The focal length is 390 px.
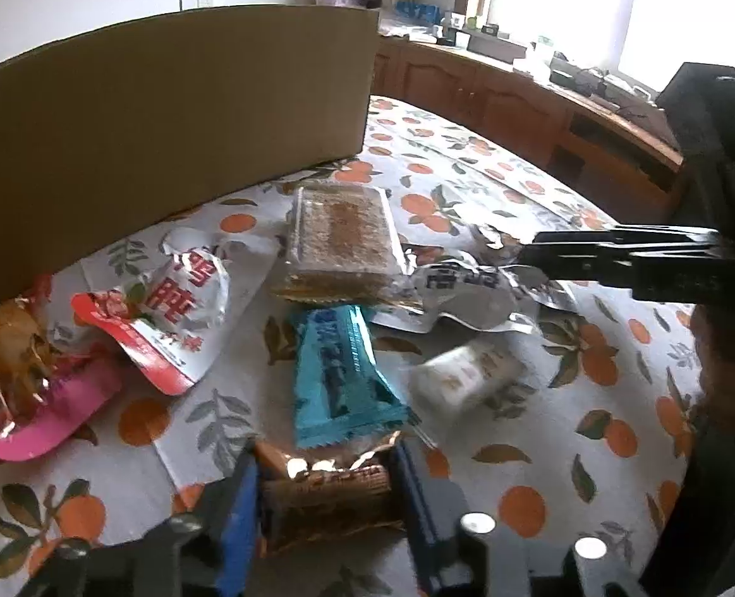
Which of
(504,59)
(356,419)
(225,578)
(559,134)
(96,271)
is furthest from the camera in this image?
(504,59)

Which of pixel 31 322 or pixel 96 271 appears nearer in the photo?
pixel 31 322

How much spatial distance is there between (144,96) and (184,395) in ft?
0.487

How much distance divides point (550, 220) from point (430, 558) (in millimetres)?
280

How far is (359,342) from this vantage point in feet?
0.468

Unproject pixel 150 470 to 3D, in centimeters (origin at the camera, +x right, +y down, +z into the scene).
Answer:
(-7.4, 5.7, 10.8)

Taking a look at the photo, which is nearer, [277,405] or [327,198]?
[277,405]

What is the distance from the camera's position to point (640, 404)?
162mm

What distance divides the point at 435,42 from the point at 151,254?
1.748m

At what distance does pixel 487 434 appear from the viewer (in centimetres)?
14.0

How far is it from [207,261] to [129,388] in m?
0.067

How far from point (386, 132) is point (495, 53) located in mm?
1595

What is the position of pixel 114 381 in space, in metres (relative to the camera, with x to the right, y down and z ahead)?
(-0.094, 0.029, 0.120)

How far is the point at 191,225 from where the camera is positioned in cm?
20.9

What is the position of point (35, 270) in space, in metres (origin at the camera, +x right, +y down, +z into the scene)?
(-0.181, -0.023, 0.156)

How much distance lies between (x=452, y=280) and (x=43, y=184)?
0.205 metres

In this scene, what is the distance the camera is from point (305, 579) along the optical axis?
0.302 ft

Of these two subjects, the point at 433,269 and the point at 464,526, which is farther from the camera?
the point at 433,269

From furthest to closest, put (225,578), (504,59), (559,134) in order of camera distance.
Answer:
(504,59)
(559,134)
(225,578)

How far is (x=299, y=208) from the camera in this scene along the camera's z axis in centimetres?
19.6

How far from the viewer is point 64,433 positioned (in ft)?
0.330

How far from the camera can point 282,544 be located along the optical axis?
0.091 m

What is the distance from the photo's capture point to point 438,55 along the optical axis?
1336mm
